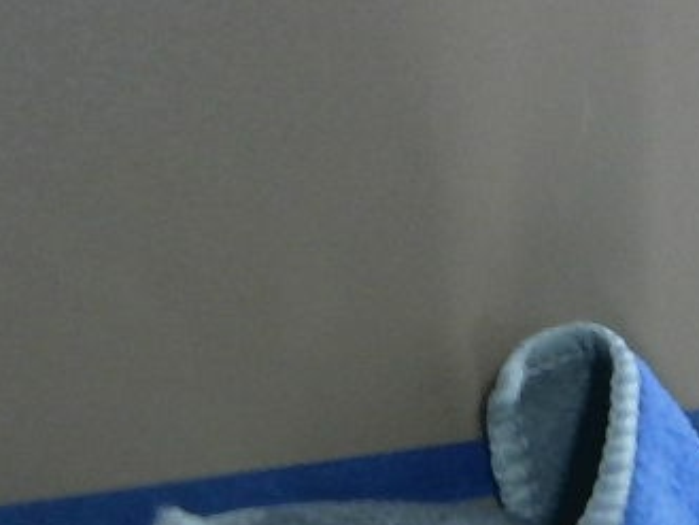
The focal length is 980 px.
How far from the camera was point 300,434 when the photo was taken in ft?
0.523

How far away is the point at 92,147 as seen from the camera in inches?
5.58

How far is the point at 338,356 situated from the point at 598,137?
6.0cm

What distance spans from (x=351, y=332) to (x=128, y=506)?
43 mm

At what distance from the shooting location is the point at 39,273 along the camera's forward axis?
14.2cm

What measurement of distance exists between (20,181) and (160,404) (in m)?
0.039

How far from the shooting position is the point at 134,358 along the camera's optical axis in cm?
14.8

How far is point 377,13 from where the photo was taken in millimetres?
155

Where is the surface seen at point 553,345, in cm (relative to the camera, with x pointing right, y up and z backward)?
(3.5, -1.4, -17.1)

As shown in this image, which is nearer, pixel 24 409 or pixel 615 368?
pixel 24 409

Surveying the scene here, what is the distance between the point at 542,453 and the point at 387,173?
55 millimetres

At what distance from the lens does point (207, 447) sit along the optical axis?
0.154 meters

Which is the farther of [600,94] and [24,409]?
[600,94]

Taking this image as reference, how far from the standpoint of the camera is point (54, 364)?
5.67 inches

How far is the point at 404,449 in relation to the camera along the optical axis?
0.167 m

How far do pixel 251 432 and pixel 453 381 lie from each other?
3.6 centimetres

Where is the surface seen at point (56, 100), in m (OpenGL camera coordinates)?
(-0.042, 0.023, -0.139)

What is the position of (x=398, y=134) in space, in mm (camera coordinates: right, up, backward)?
(8, 21, -159)

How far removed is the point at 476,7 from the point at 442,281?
0.046m

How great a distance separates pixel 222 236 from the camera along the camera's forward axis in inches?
5.92

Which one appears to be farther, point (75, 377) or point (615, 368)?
point (615, 368)
